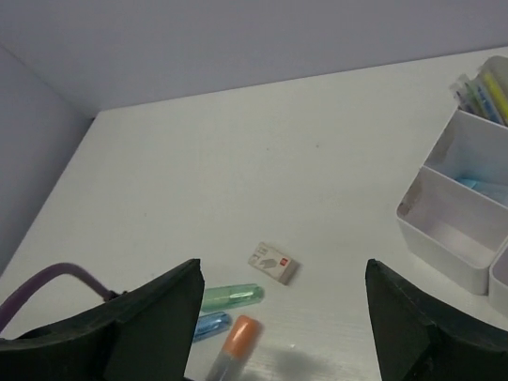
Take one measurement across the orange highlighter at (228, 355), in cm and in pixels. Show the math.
Physical span ≈ 3.1 cm
Edge pixels: (220, 351), (244, 364)
Span in pixels = √((244 − 220)² + (364 − 351)²) = 27 px
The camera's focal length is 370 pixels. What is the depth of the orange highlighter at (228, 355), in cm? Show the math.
Depth = focal length × physical span / span in pixels = 370 × 3.1 / 27 = 42.5 cm
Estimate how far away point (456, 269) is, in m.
0.324
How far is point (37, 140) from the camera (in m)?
0.760
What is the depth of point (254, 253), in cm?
44.7
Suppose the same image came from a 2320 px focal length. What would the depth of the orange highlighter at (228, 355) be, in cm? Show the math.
Depth = focal length × physical span / span in pixels = 2320 × 3.1 / 27 = 266.4 cm
